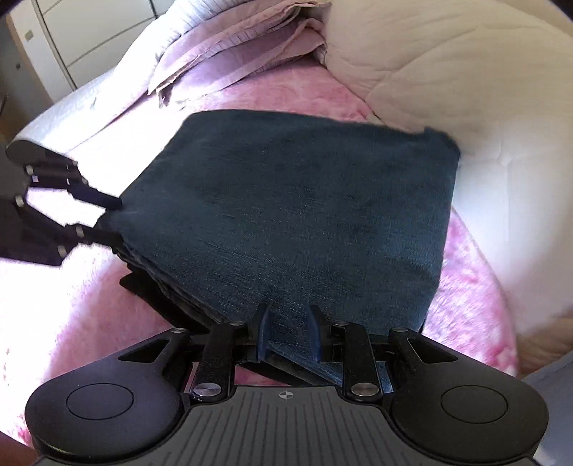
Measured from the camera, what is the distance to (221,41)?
0.467 metres

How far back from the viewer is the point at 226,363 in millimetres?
69

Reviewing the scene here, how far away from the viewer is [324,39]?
484 millimetres

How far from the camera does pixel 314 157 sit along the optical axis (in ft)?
0.729

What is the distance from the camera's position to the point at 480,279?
22.1 cm

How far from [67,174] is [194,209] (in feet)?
0.436

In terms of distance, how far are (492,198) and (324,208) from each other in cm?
17.8

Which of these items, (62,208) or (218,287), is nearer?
(218,287)

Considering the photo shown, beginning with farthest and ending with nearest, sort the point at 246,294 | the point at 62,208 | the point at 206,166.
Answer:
the point at 62,208 > the point at 206,166 > the point at 246,294

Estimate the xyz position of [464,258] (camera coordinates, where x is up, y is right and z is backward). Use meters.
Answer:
(-0.010, 0.181, -0.234)

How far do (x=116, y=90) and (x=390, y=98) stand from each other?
2.293ft

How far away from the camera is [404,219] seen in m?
0.190

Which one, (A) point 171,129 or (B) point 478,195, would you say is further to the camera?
(A) point 171,129

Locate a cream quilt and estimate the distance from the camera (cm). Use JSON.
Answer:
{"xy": [448, 72], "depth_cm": 21.5}

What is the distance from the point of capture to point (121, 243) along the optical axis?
0.668ft

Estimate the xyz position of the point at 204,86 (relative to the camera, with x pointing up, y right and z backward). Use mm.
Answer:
(406, -215, -552)

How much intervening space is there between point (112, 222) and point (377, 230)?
0.230 meters

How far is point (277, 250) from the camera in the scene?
18.0 cm
